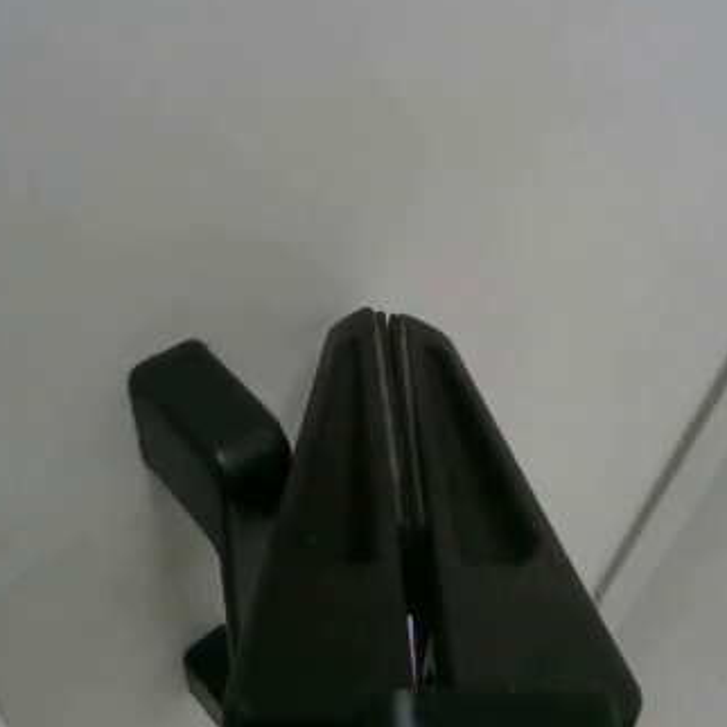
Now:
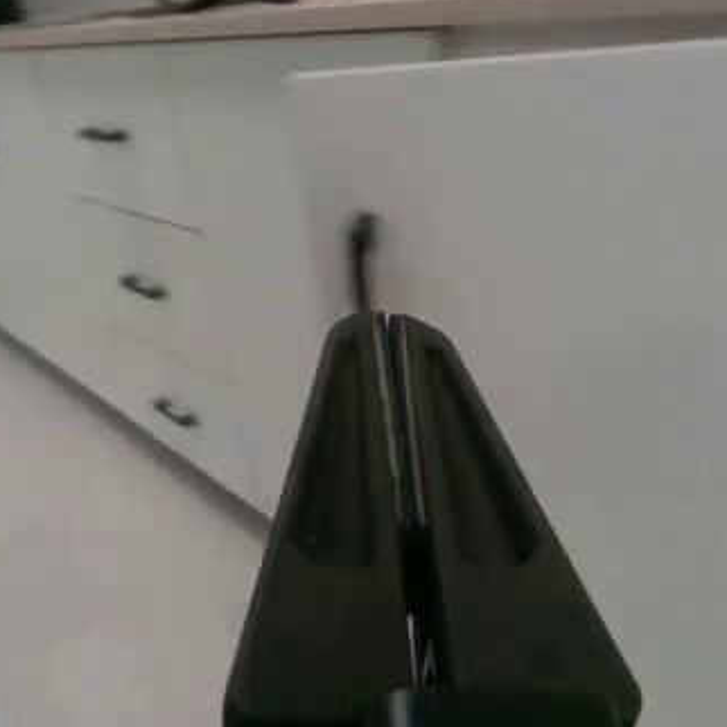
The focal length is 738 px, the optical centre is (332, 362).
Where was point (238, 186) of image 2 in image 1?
out of view
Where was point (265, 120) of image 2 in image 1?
out of view
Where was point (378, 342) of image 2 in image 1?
on the gripper
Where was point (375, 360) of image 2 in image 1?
on the gripper
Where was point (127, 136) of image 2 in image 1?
out of view
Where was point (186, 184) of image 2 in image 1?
out of view
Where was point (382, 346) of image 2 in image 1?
on the gripper
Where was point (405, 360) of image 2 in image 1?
on the gripper
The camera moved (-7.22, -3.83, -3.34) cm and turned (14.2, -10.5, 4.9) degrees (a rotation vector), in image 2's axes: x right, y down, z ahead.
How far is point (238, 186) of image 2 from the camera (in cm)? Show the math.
Same point in image 1: out of view, so can't triangulate
Depth by eye ≈ 81.2 cm
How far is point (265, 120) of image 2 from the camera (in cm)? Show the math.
Same point in image 1: out of view, so can't triangulate
Depth by eye ≈ 73.6 cm
